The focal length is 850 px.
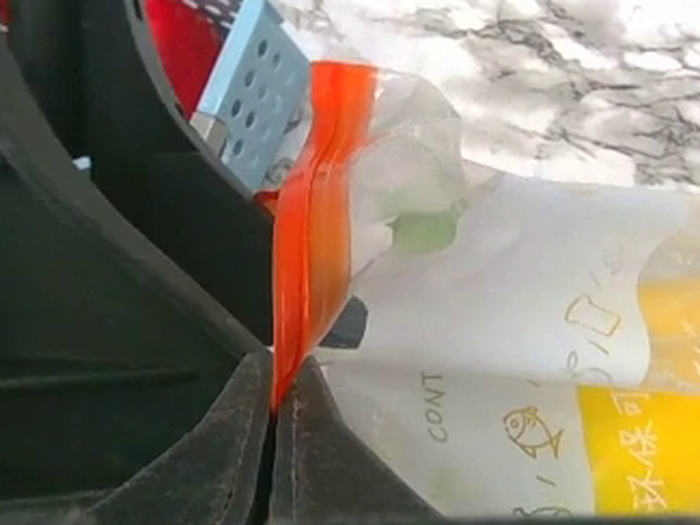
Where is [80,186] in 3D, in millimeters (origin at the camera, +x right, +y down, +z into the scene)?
(-45, -13, 139)

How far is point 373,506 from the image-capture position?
0.08m

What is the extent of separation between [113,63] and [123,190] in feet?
0.11

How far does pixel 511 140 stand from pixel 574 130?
2.8cm

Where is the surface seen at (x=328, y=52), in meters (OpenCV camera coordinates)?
(-0.011, -0.107, 0.429)

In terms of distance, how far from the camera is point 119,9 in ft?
0.70

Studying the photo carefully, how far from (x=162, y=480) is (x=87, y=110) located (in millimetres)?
143

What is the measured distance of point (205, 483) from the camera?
3.54 inches

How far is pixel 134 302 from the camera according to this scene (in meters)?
0.14

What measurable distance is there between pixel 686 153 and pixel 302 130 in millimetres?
180

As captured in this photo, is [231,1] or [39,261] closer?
[39,261]

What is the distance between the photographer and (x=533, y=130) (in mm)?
384

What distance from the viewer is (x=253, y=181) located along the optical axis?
41.1 cm

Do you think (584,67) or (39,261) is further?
(584,67)

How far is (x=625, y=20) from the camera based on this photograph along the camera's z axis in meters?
0.38

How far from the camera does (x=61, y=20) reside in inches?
7.87

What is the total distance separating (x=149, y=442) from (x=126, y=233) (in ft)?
0.12

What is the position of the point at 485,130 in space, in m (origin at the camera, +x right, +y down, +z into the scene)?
(0.062, -0.061, 0.392)

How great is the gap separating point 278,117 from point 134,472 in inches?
11.15

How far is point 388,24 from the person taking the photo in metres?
0.42
